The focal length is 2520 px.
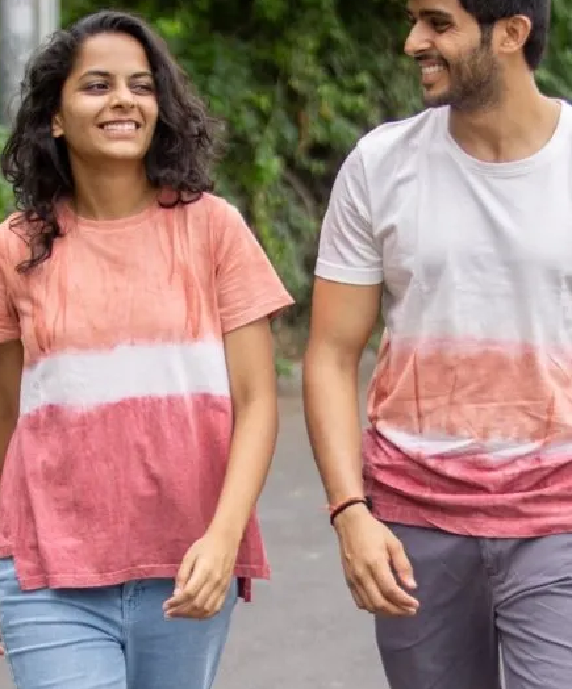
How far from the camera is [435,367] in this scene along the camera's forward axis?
160 inches

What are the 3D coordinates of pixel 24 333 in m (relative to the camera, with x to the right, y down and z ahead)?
(-0.41, -0.02, 4.01)

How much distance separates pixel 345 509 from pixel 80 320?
0.53 m

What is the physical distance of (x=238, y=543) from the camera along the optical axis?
154 inches

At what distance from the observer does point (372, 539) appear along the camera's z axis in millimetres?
4013

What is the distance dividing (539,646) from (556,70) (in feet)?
33.8

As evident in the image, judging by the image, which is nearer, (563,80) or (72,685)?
(72,685)

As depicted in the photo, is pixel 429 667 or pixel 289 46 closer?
pixel 429 667

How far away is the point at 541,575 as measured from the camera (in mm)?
4048

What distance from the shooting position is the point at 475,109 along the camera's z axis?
406 cm

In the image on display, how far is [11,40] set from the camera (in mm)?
10567

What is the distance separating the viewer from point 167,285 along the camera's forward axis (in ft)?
13.1

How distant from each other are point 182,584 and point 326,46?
9298 mm

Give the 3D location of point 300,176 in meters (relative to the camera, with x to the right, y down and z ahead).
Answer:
(0.08, -0.87, 13.29)

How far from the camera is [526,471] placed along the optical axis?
406 cm

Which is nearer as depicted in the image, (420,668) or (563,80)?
(420,668)

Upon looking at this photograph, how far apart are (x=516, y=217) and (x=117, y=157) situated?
2.09 ft

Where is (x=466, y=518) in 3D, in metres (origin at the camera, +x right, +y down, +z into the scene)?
(0.29, 0.28, 4.07)

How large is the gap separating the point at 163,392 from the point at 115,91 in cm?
48

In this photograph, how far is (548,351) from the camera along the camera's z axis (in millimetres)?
4057

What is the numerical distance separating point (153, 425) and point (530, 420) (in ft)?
1.99
